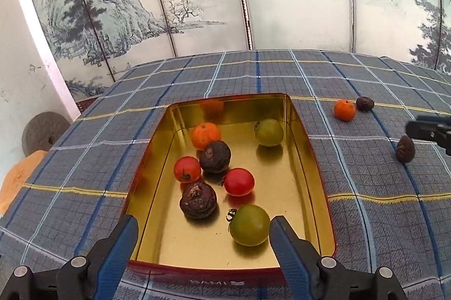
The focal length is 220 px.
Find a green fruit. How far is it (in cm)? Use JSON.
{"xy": [249, 223], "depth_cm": 17.0}
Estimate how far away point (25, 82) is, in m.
1.143
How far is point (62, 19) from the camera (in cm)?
103.0
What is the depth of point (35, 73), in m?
1.212
